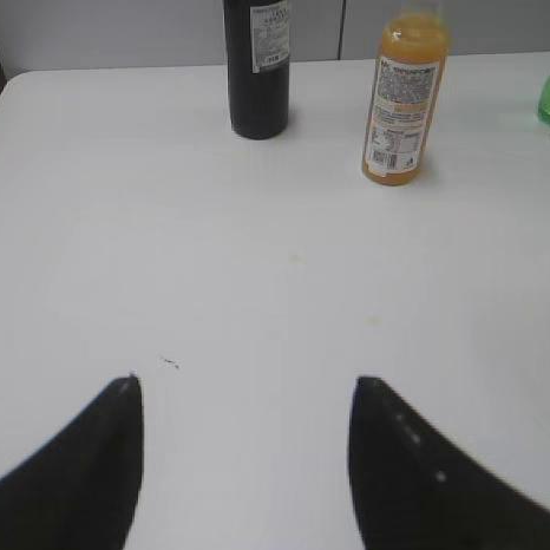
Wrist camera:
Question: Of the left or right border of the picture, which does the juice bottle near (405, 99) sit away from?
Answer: left

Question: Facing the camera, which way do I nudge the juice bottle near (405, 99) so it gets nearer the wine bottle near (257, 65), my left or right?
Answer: right

